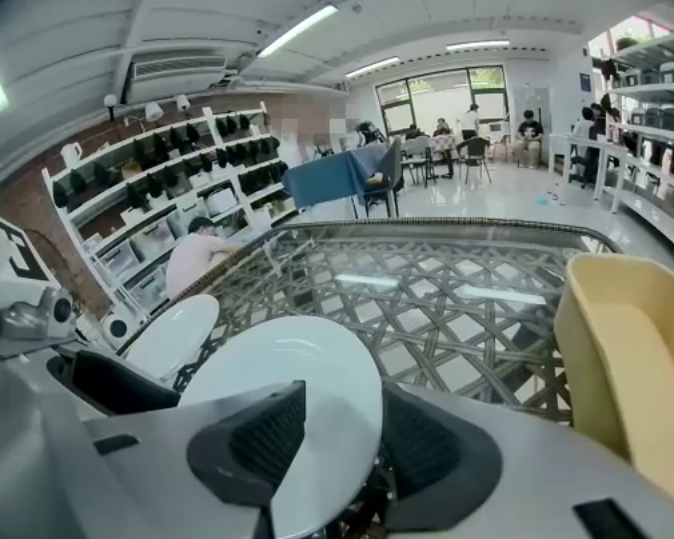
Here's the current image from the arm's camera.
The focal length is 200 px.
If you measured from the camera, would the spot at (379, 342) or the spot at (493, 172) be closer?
The spot at (379, 342).
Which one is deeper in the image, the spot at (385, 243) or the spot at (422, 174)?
The spot at (422, 174).
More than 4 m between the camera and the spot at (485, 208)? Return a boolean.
False
